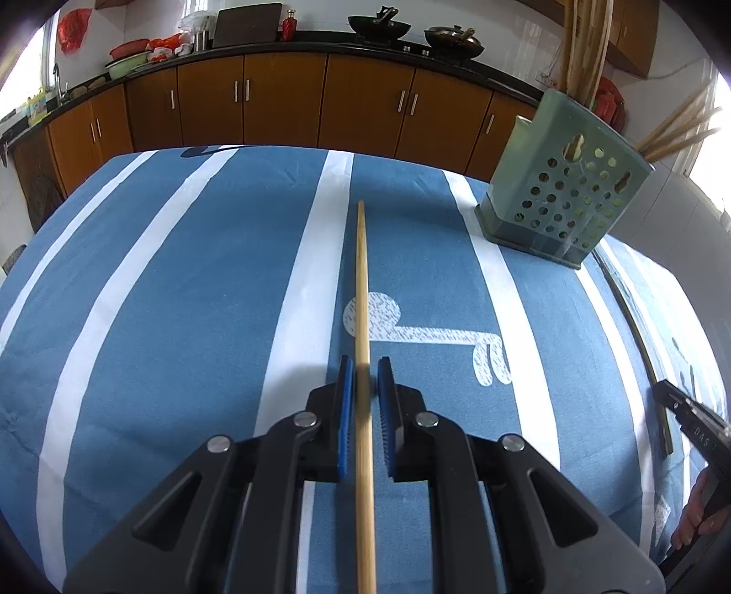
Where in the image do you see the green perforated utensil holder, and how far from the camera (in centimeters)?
(562, 197), 17.8 centimeters

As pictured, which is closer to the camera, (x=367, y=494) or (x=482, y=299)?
(x=367, y=494)

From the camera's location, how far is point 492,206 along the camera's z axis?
222 mm

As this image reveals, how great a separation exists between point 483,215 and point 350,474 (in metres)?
0.23

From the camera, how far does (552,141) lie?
14.3 centimetres

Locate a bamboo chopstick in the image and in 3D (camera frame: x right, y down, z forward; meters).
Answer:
[362, 283], at (-0.001, -0.008, 0.155)

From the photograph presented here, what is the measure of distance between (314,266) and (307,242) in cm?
2.3

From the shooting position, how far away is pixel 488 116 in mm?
1030

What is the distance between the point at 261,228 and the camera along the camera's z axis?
0.18 m

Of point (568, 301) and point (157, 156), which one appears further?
point (157, 156)

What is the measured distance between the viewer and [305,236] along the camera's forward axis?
186 mm

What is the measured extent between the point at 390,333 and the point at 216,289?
102 mm

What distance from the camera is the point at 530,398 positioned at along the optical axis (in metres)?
0.13

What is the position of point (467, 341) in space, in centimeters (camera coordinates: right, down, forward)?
(5.9, 2.5, 15.3)

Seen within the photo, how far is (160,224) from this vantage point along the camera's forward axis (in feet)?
0.56

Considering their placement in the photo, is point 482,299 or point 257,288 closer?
point 257,288

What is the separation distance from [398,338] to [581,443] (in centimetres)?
13.8

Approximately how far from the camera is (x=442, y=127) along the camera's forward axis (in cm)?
110.7

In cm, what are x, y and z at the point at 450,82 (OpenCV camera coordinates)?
(37.6, -94.7, 92.4)
